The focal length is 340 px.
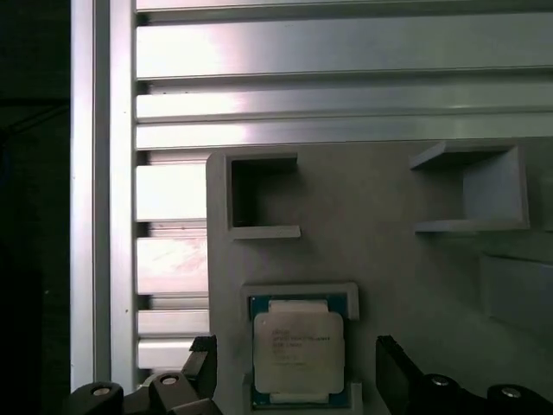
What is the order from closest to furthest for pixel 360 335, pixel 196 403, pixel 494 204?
pixel 196 403 < pixel 494 204 < pixel 360 335

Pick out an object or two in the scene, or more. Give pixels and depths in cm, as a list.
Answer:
- cpu (298, 350): 16.2 cm
- grey tray (389, 260): 17.8 cm

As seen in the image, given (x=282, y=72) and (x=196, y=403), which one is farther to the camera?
(x=282, y=72)

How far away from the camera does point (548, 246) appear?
6.98 inches

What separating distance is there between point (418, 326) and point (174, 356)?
0.13 meters

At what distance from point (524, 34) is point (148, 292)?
25.2cm

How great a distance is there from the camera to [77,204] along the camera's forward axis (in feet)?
0.62

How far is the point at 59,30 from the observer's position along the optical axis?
42.40 inches

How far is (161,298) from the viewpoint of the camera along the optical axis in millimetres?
189

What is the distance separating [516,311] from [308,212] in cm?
10.6

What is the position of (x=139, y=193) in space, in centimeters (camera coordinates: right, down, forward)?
(-7.5, -1.0, 19.0)

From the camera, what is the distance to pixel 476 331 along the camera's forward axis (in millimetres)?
176

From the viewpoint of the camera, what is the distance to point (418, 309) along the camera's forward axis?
0.580 ft

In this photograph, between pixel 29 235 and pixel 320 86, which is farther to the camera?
pixel 29 235

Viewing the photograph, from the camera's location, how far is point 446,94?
0.19 m

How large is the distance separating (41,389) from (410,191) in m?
1.25

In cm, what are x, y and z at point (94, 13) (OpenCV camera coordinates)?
(-10.4, -11.4, 19.5)

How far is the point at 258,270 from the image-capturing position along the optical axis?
0.18 m
